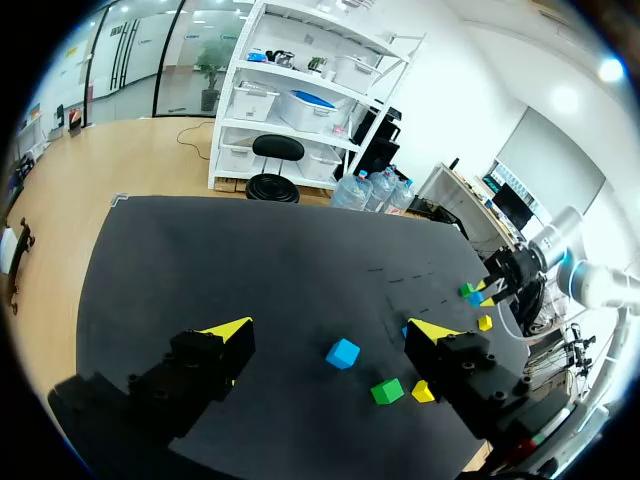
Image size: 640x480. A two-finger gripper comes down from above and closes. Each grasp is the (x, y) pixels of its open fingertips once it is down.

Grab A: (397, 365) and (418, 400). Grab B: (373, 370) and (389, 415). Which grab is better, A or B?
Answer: B

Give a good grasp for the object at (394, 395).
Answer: [[376, 376], [388, 409]]

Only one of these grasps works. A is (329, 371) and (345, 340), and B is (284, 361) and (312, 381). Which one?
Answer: A

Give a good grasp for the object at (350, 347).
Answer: [[322, 346], [354, 364]]

